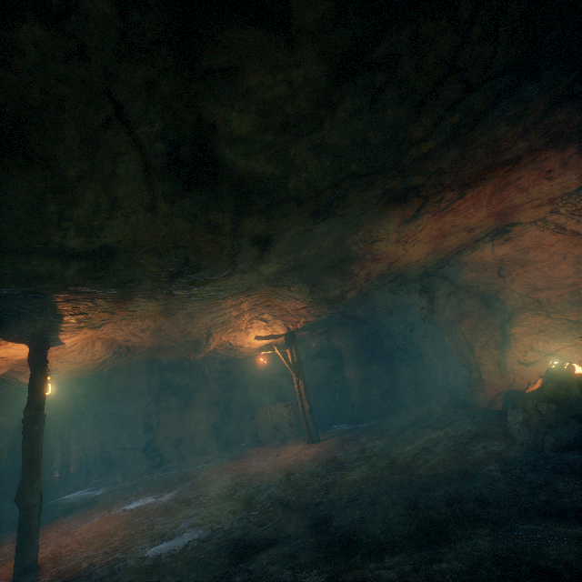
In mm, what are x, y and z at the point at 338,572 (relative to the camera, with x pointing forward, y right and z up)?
(3275, 537, -3168)

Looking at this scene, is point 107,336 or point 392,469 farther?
point 107,336

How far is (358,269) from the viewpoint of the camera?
8195 millimetres

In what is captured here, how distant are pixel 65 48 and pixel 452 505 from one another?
686cm

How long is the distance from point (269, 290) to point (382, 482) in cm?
581

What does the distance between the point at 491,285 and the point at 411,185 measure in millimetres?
7332

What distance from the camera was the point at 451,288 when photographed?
1126cm

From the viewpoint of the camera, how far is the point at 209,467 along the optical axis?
1203cm

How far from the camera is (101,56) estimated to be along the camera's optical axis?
2.36 metres

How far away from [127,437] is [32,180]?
1047 inches

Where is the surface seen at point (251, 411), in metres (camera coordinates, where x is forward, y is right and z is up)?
(18.80, -2.56, -7.78)

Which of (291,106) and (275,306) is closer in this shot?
(291,106)

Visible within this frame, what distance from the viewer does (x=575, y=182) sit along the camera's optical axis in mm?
6195

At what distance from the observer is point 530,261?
28.9ft

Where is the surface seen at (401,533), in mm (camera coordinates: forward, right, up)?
(3869, 1469, -3222)

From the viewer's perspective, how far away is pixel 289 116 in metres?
3.32

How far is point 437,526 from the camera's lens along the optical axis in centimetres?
382

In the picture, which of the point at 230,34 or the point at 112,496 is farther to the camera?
the point at 112,496

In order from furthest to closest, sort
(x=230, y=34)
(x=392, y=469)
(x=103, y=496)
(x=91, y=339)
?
(x=103, y=496), (x=91, y=339), (x=392, y=469), (x=230, y=34)

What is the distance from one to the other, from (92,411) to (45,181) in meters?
25.5

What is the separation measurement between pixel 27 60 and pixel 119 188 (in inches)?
51.7

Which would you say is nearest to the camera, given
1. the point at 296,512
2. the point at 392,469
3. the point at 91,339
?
the point at 296,512

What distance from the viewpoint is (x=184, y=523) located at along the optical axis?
20.2ft
